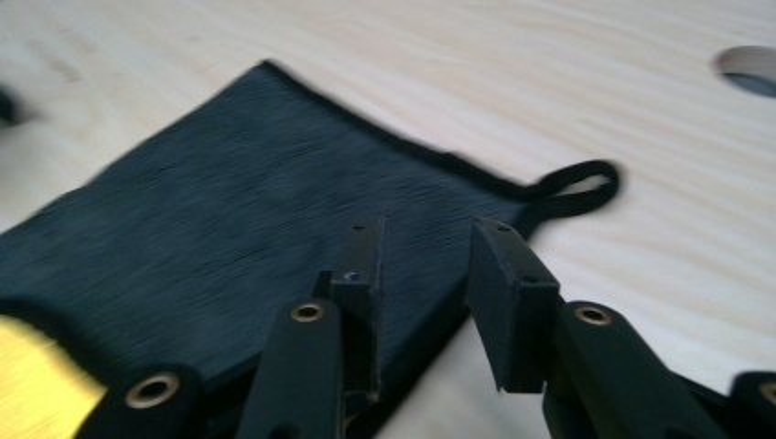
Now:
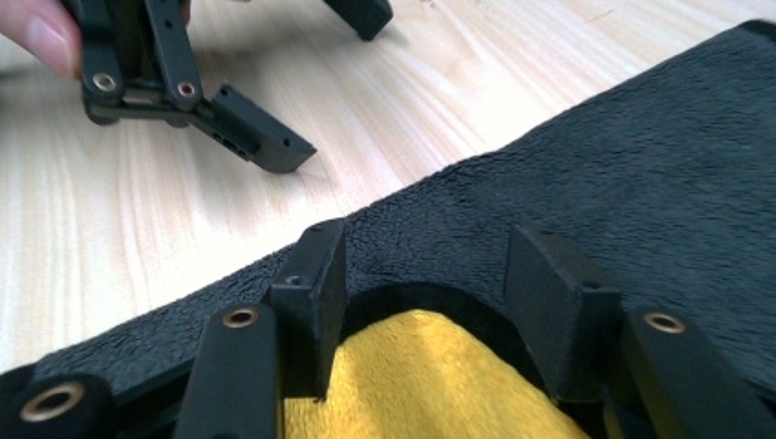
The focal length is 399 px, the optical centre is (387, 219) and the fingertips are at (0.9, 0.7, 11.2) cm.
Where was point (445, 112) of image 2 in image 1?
[63, 170]
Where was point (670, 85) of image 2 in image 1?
[208, 113]
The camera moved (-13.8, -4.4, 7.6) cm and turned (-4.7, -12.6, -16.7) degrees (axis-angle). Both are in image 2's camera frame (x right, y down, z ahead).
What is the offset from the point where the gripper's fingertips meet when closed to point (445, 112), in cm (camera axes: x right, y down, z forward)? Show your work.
In image 1: (63, 170)
Lens distortion: small
With the camera's turn undone = (63, 170) rotated by (4.7, 12.6, 16.7) degrees = (210, 76)
Disparity in x = 210 - 445 = -235 px
Pixels from centre = 210 - 387 = -177 px
Depth = (focal length * move right - pixels from centre * move ahead) / disparity = (399 * (-13.8) - (-177) * 7.6) / (-235) = (-5506.2 - (-1345.2)) / (-235) = -4161 / (-235) = 17.7 cm
Right of the camera = (x - centre x) * depth / focal length = (445 - 387) * 17.7 / 399 = 2.6 cm
Down from the camera = (y - centre y) * depth / focal length = (112 - 219) * 17.7 / 399 = -4.7 cm
From the fingertips = (right, down, depth) - fingertips = (2.6, -4.7, 17.7) - (0.9, 0.7, 11.2) = (1.7, -5.4, 6.5) cm
Between the fingers? no
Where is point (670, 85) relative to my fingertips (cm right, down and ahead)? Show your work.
In image 1: (208, 113)
Lens distortion: small
With the camera's turn undone = (208, 113) rotated by (4.7, 12.6, 16.7) degrees = (341, 52)
Disparity in x = 341 - 670 = -329 px
Pixels from centre = 341 - 387 = -46 px
Depth = (focal length * move right - pixels from centre * move ahead) / disparity = (399 * (-13.8) - (-46) * 7.6) / (-329) = (-5506.2 - (-349.6)) / (-329) = -5156.6 / (-329) = 15.7 cm
Right of the camera ~ 11.3 cm
Down from the camera ~ -5.3 cm
From the fingertips = (right, down, depth) - fingertips = (11.3, -5.3, 15.7) - (0.9, 0.7, 11.2) = (10.4, -6.0, 4.5) cm
Between the fingers? no
